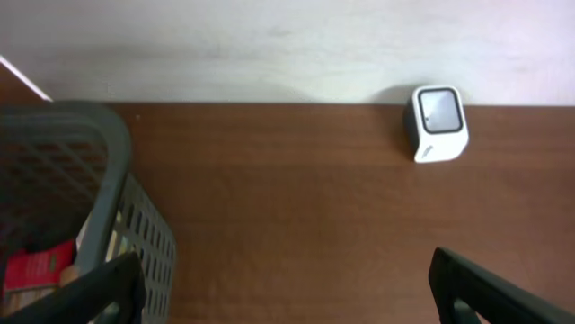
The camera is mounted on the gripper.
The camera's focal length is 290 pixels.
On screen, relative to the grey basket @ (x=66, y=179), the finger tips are lower.
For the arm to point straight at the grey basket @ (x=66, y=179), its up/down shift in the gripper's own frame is 4.4 inches down.
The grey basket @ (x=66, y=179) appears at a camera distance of 14.6 inches.
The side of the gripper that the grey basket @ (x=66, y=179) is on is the left.
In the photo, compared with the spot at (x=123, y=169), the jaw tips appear lower.
